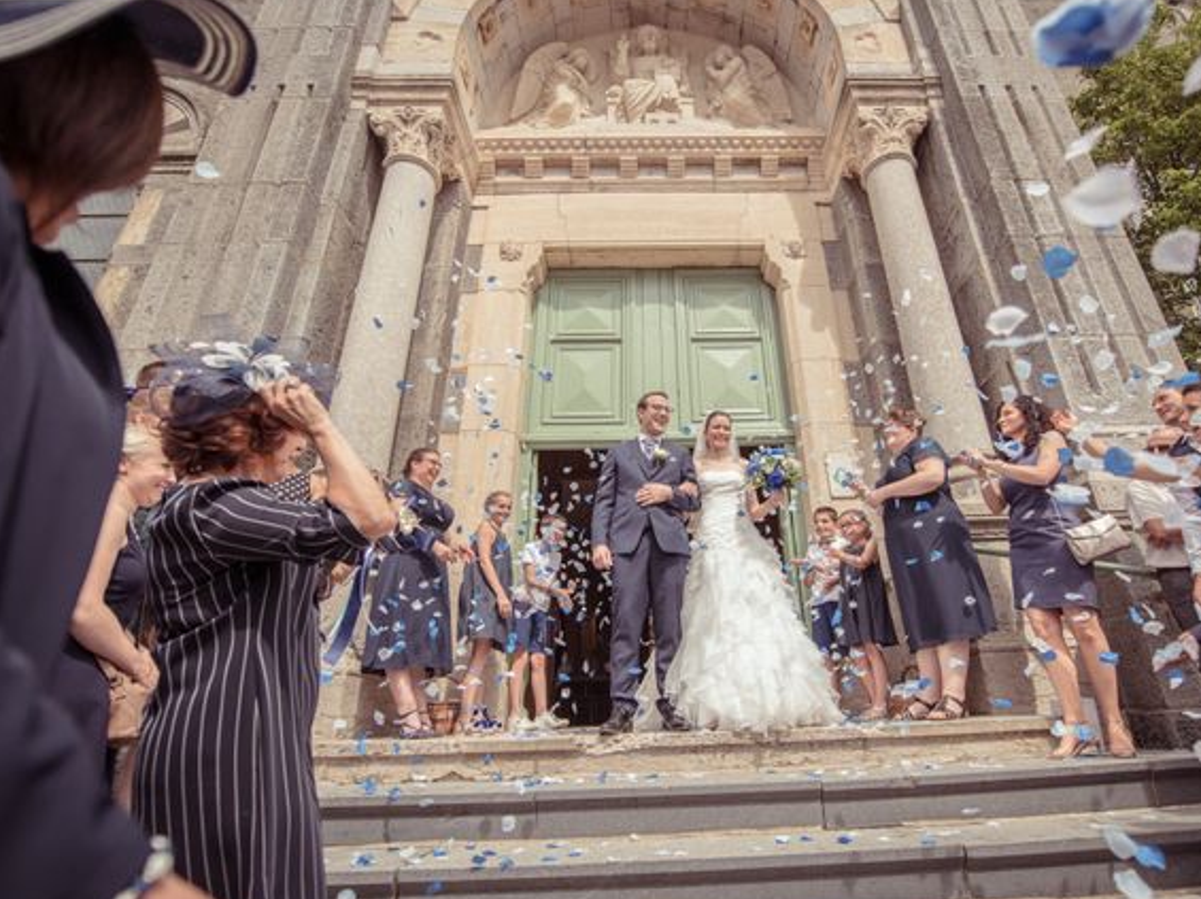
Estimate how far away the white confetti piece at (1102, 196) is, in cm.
173.8
